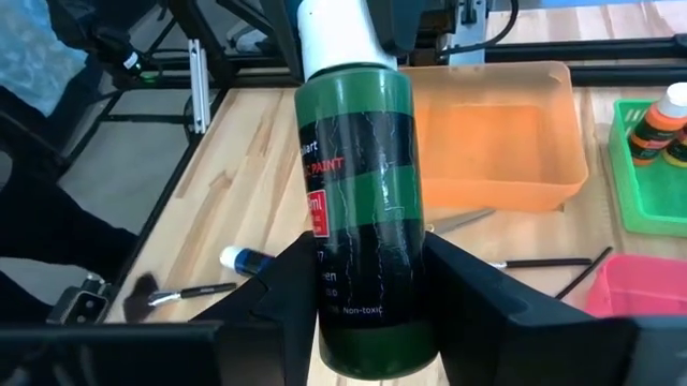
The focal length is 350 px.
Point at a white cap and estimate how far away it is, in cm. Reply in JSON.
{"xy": [341, 38], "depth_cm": 9.1}
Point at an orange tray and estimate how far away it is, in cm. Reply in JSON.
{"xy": [505, 119], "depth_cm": 48.2}
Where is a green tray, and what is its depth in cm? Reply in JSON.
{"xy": [657, 198], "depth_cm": 37.8}
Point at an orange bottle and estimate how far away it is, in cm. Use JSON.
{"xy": [652, 123], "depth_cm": 35.8}
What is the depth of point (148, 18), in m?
2.695
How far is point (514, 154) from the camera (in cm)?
45.0
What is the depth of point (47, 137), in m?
1.950
